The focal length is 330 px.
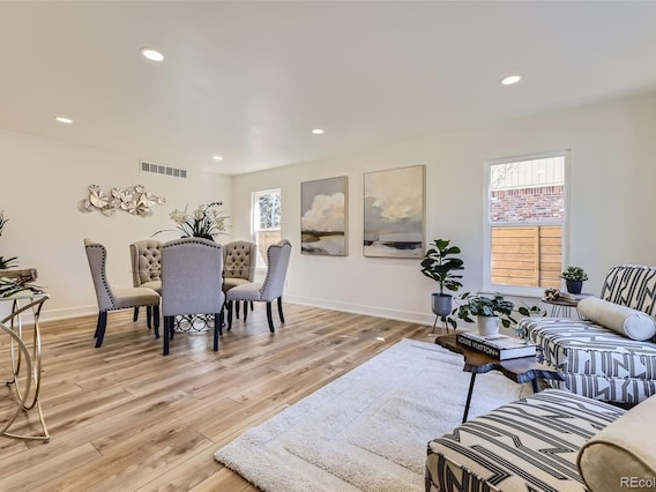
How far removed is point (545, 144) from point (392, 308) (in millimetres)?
2636

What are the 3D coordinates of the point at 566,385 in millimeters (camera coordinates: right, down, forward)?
(1326, 774, 1839)

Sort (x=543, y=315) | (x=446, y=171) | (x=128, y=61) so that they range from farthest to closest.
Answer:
(x=446, y=171) > (x=543, y=315) > (x=128, y=61)

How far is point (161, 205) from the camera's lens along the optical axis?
18.1 ft

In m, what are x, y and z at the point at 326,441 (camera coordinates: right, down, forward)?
(-0.01, 1.02, 1.72)

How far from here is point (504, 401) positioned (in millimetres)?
2166

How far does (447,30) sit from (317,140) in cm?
242

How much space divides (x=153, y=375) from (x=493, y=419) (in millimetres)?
2457

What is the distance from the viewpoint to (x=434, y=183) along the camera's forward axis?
13.8 feet

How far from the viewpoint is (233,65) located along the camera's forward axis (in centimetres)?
250

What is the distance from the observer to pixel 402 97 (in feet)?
10.1

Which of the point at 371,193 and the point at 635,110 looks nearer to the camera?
the point at 635,110

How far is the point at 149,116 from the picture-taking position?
3.52 meters

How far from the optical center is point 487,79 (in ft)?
8.93

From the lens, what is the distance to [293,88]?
9.42 feet

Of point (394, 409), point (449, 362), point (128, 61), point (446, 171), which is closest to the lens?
point (394, 409)

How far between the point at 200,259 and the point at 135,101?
1649mm

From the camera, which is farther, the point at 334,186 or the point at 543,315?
the point at 334,186

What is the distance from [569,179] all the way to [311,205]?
11.3 feet

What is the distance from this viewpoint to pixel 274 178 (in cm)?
600

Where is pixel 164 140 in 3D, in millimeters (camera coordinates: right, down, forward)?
(-2189, -1415, 4377)

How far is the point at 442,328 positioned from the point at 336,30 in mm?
3302
